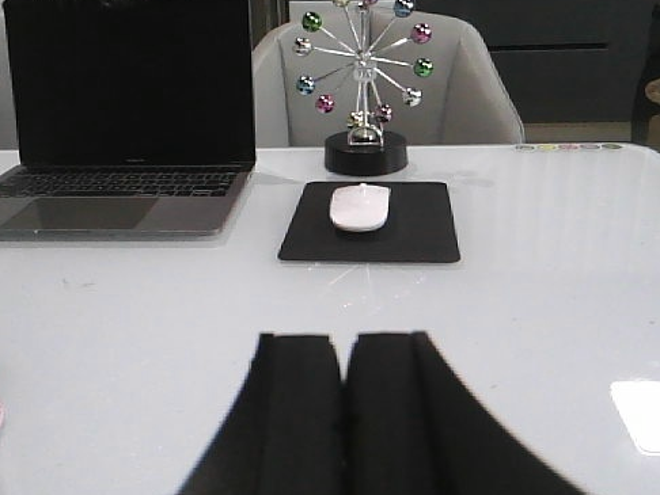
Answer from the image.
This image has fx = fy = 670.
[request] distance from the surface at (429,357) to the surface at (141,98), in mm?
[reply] 766 mm
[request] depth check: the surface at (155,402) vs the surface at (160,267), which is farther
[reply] the surface at (160,267)
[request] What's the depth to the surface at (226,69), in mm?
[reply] 789 mm
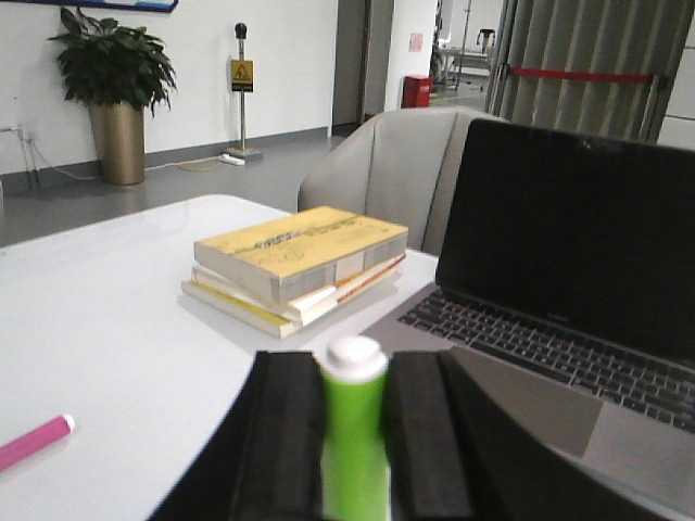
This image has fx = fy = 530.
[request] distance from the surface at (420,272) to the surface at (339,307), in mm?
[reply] 149 mm
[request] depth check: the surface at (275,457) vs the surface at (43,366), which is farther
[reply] the surface at (43,366)
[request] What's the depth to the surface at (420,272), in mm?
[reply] 694 mm
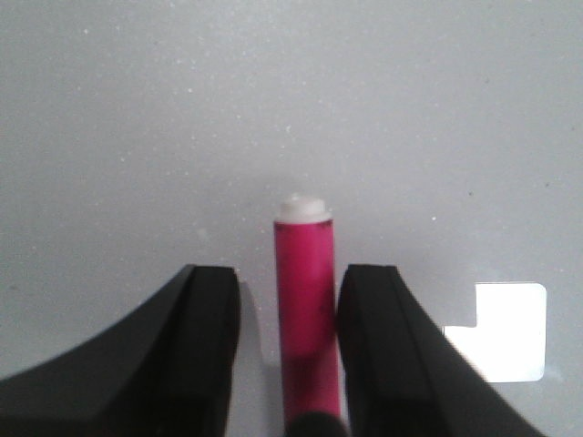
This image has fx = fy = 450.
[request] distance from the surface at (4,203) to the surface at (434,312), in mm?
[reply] 122 mm
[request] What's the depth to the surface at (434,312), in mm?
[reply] 124 mm
